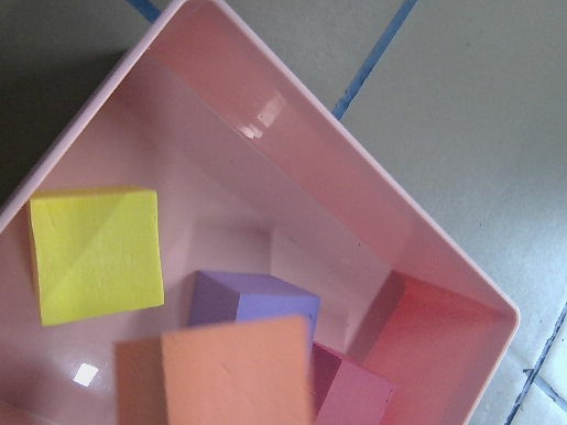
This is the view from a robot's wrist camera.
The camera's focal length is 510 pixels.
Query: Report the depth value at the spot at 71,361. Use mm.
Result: 312 mm
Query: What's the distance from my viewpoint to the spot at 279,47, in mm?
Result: 363 mm
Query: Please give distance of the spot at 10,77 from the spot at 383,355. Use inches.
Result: 14 in
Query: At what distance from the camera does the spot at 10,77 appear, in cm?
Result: 27 cm
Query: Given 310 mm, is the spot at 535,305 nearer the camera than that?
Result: no
